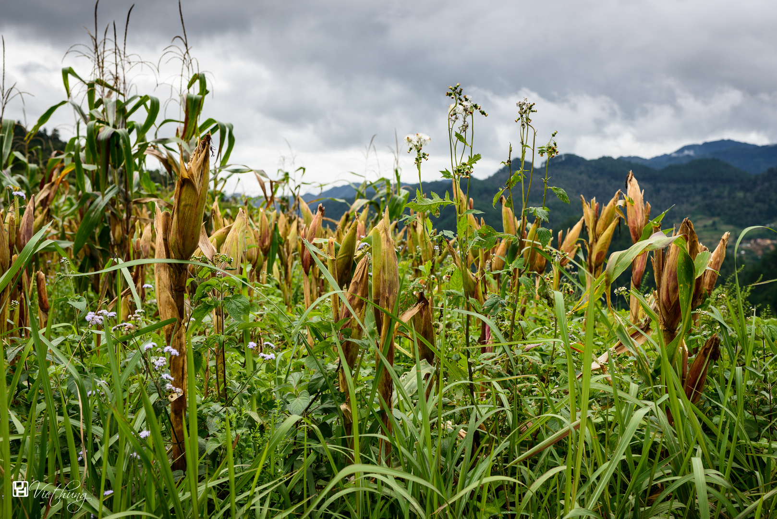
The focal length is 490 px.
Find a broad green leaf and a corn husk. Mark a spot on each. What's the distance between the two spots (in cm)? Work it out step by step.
Broad green leaf: at (91, 218), depth ~ 171.8 cm
Corn husk: at (384, 301), depth ~ 86.8 cm
Offset across the image ~ 105.3 cm
Depth offset = 171.8 - 86.8 = 85.0 cm
Straight-line distance = sqrt(offset across the image**2 + depth offset**2) = sqrt(105.3**2 + 85.0**2) = 135.3 cm
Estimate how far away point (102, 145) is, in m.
1.763
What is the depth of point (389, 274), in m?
0.862
